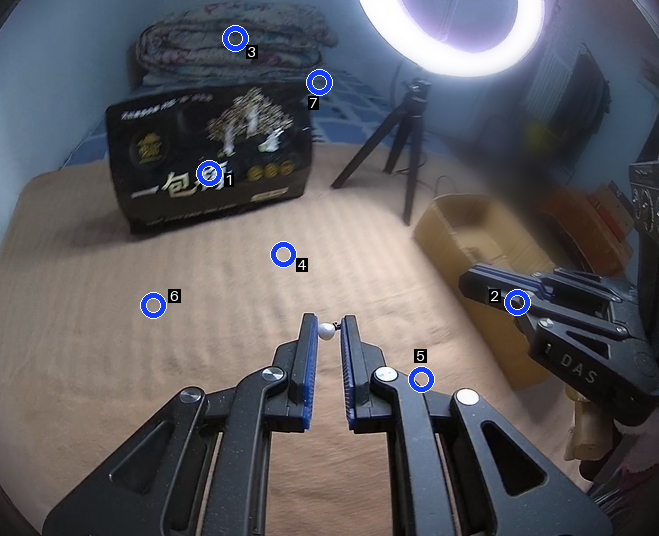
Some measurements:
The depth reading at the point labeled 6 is twenty-one centimetres.
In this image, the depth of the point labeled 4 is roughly twenty-nine centimetres.
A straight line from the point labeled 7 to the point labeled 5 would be one hundred five centimetres long.
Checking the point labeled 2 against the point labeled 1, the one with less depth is the point labeled 2.
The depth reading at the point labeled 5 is twenty-three centimetres.
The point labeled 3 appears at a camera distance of sixty-two centimetres.
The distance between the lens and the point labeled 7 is eighty-five centimetres.
